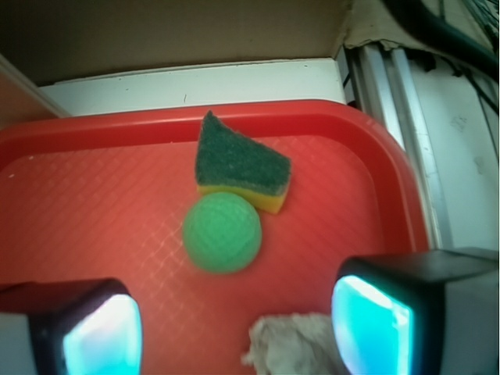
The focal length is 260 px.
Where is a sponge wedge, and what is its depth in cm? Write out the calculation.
Location: (244, 166)
Edges: (197, 150), (290, 176)
Apparent size = sqrt((290 - 197)^2 + (176 - 150)^2) = 97 px
Real size: about 5.1 cm
Depth = focal length * real size / apparent size = 260 * 5.1 / 97 = 13.7 cm
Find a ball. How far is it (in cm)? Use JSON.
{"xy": [223, 233], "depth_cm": 12.3}
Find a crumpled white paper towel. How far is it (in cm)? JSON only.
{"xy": [291, 340], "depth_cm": 12.9}
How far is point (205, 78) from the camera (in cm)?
19.1
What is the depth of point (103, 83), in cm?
19.0
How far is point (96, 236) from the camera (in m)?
0.162
